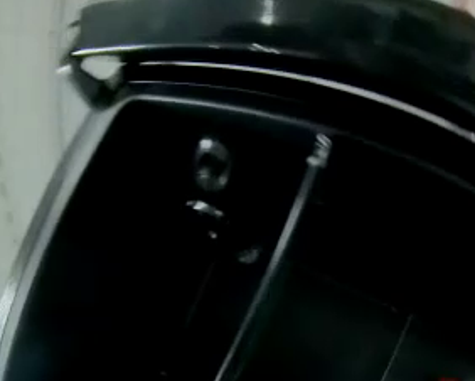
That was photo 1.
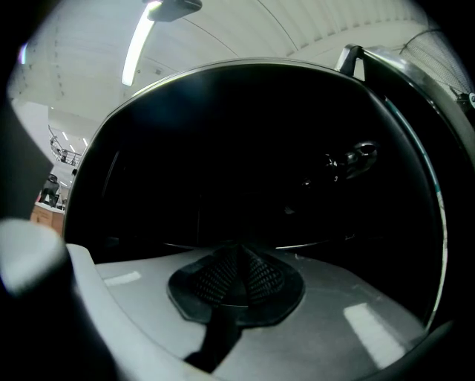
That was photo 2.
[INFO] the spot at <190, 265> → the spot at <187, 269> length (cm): 0.3
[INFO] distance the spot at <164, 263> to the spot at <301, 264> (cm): 9.4
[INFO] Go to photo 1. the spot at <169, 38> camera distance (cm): 13.8
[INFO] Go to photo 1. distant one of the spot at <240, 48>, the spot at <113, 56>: spot at <113, 56>
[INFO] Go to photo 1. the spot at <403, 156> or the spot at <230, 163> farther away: spot at <230, 163>
